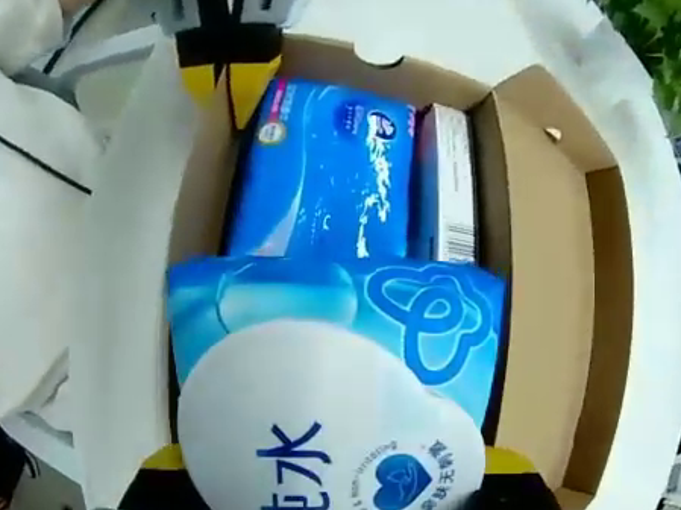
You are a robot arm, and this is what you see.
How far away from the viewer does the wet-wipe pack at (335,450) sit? The depth is 5.6 centimeters.
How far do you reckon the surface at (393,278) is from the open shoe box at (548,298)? Close to 14.5 centimeters.
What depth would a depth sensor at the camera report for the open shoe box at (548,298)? Roughly 16.7 centimeters from the viewpoint.
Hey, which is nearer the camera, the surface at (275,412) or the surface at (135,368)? Closer: the surface at (275,412)
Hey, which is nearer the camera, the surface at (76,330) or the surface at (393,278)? The surface at (393,278) is in front.
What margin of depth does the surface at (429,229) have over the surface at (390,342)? It's 10.4 centimeters farther away.
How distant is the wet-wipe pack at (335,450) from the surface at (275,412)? That's roughly 1.5 centimeters.
